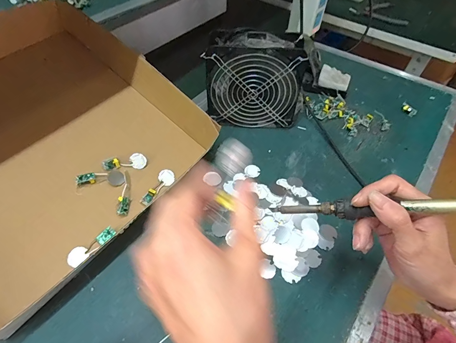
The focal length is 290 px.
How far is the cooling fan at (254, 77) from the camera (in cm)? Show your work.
Opposite edges: (200, 57), (308, 57)
Real span ≈ 18.0 cm
Apparent span = 308 - 200 = 108 px
Depth = focal length * real span / apparent span = 290 * 18.0 / 108 = 48.3 cm
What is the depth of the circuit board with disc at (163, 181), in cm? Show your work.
Opposite edges: (171, 170), (146, 206)
Real span ≈ 6.5 cm
Apparent span = sqrt((171 - 146)^2 + (206 - 170)^2) = 44 px
Depth = focal length * real span / apparent span = 290 * 6.5 / 44 = 42.8 cm
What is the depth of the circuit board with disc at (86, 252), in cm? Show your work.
Opposite edges: (67, 264), (112, 227)
Real span ≈ 7.3 cm
Apparent span = sqrt((112 - 67)^2 + (264 - 227)^2) = 58 px
Depth = focal length * real span / apparent span = 290 * 7.3 / 58 = 36.5 cm
